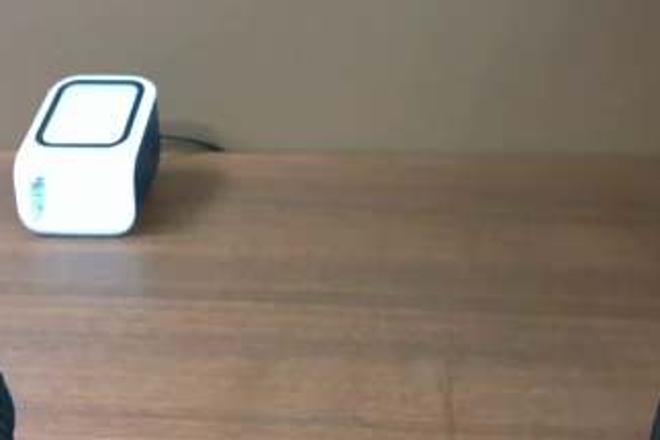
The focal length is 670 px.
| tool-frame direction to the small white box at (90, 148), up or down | Down. |
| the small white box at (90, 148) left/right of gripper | Left. |
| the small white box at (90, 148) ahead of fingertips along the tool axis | 0.378 meters. |
